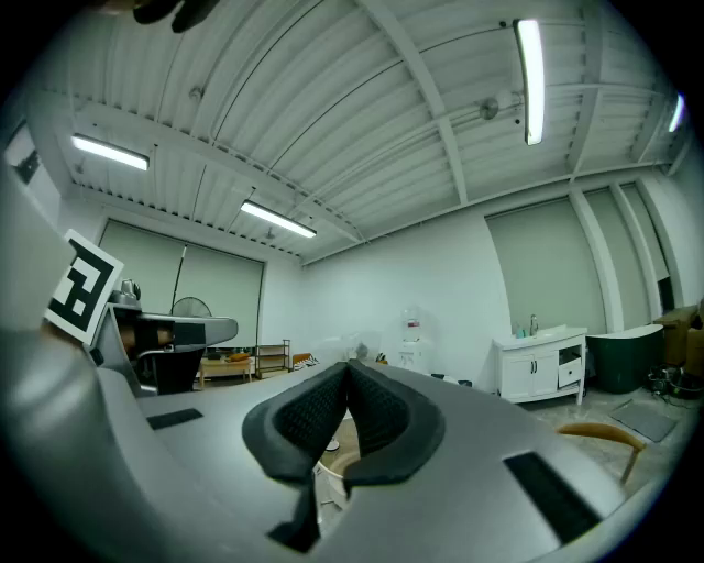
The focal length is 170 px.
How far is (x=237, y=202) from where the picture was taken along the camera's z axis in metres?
2.097

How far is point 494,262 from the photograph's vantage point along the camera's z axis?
1773 millimetres

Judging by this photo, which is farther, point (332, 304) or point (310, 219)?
point (332, 304)

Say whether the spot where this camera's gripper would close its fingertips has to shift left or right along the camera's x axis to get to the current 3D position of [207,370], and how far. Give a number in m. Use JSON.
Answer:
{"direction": "left", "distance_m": 2.241}

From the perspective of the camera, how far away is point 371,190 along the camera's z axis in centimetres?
210.3

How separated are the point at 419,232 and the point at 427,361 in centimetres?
194.0

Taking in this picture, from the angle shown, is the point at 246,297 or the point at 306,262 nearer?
the point at 246,297

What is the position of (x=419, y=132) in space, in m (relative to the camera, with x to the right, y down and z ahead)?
(0.680, -1.439, 1.249)

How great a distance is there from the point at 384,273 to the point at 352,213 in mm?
1118

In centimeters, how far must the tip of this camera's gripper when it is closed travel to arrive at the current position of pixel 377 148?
200.3

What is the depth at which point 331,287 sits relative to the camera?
3.458 metres

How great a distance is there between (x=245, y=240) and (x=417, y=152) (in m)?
3.380

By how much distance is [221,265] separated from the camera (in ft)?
9.090

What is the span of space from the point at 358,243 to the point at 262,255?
208.6 cm

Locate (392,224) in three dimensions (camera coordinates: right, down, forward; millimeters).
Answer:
(700, -904, 2671)

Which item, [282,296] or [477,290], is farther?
[282,296]

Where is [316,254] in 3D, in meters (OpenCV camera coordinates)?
(-0.791, -0.557, 3.769)

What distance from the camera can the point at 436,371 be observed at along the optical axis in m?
1.946

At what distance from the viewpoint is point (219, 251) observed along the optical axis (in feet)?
9.067

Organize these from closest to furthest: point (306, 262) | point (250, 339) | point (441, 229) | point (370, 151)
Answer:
point (370, 151)
point (441, 229)
point (250, 339)
point (306, 262)

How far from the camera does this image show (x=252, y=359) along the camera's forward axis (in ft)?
9.212

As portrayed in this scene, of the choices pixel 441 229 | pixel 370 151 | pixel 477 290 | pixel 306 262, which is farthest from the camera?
pixel 306 262

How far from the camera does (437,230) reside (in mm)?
2342

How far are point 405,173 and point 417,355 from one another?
7.460 feet

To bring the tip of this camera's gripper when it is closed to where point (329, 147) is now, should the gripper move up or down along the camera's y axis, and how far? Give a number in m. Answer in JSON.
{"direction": "up", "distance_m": 1.418}

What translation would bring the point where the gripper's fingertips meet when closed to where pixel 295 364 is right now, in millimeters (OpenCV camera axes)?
(-1009, 1535, 2676)

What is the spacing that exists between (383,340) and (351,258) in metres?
1.659
